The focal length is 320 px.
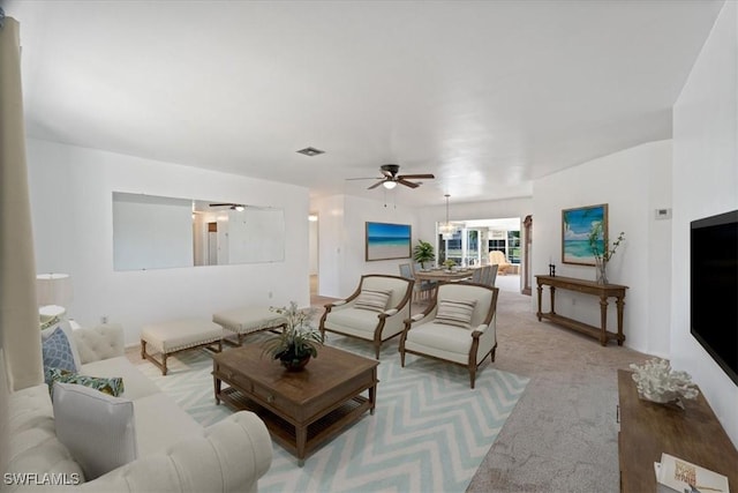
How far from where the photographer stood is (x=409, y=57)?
198cm

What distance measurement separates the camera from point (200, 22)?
65.7 inches

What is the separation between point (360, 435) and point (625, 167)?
448 cm

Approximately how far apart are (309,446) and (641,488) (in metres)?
1.68

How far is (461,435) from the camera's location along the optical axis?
2314 mm

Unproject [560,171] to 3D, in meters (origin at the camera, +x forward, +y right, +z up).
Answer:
(5.18, 3.10, 1.21)

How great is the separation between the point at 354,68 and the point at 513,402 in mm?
2930

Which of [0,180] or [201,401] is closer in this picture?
[0,180]

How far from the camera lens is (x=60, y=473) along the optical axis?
3.34 ft

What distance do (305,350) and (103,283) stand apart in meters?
3.21

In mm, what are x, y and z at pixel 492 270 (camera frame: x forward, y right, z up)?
(6625, 2559, -500)

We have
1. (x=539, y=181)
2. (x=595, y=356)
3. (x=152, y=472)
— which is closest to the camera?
(x=152, y=472)

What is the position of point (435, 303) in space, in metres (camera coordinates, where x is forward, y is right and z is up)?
(3.93, 0.81, -0.69)

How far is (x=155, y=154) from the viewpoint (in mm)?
4070

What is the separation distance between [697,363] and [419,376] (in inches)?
82.4

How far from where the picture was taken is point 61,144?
369 cm

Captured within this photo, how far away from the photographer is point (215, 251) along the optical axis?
5.08m

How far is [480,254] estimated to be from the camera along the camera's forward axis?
12.7m

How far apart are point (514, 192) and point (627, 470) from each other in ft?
22.1

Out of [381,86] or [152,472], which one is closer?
[152,472]

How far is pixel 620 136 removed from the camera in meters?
3.56

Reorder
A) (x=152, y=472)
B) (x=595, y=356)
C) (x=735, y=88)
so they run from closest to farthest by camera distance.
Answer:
1. (x=152, y=472)
2. (x=735, y=88)
3. (x=595, y=356)

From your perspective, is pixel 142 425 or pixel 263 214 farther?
pixel 263 214
